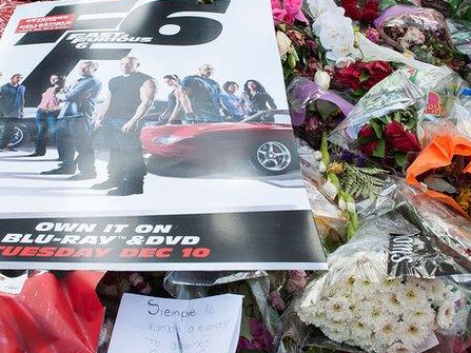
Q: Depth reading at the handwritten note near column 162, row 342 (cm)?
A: 108.3 cm
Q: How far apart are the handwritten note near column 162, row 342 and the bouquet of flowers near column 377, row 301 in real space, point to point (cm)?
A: 32.4 cm
